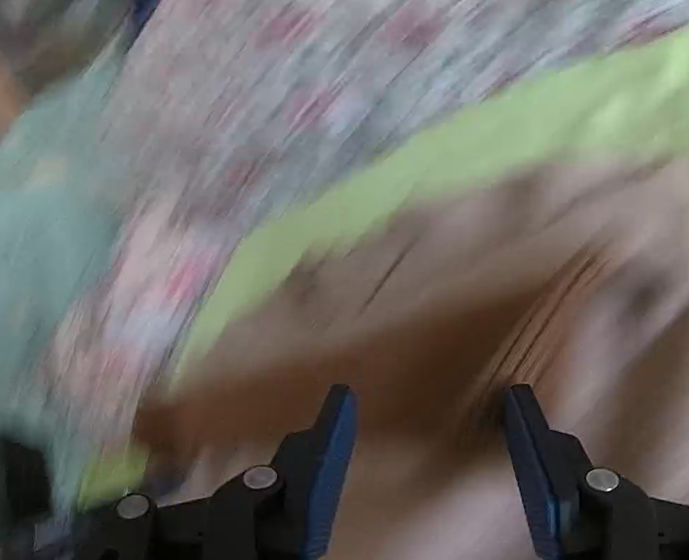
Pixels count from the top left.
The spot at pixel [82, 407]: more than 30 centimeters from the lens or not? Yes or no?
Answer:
yes
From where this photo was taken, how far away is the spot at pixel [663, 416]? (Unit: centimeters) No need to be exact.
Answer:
about 12 centimeters
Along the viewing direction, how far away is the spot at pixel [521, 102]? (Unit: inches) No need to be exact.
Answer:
about 12 inches
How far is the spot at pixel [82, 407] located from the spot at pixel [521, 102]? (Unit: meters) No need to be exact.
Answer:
about 0.72 meters
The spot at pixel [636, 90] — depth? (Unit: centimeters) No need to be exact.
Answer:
about 23 centimeters
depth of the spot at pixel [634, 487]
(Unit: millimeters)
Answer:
about 62 millimeters
